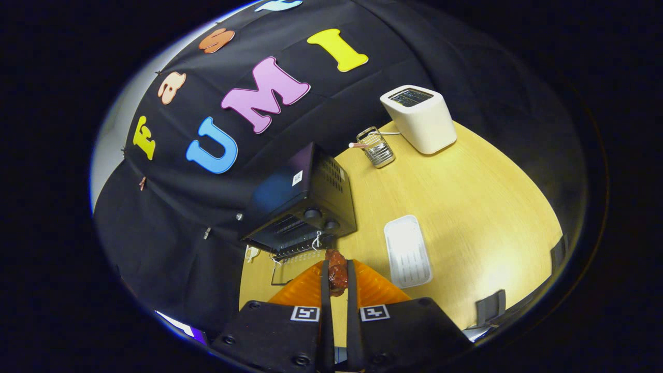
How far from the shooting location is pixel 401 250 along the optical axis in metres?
0.286

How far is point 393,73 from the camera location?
1.860 feet

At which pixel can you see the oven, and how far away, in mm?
(300, 207), 330 mm

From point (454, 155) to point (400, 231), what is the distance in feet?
0.887

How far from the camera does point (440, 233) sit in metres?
0.279

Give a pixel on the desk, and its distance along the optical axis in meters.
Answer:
(466, 207), 0.267 meters

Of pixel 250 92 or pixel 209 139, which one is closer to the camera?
pixel 250 92

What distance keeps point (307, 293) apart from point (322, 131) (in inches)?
31.01

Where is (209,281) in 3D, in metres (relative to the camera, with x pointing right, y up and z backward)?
(-0.809, -0.640, -0.700)

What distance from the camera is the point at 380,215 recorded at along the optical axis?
1.341 ft

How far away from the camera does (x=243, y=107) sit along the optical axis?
613mm

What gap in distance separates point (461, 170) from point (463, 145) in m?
0.101

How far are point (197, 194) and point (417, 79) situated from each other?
1.483m

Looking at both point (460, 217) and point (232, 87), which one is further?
point (232, 87)

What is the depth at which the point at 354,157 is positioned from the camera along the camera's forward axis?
0.685 m

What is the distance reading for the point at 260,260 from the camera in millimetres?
655

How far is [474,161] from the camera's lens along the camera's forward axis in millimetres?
301

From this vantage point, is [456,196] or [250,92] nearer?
[456,196]

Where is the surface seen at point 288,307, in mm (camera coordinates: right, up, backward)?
(-24, -65, -62)
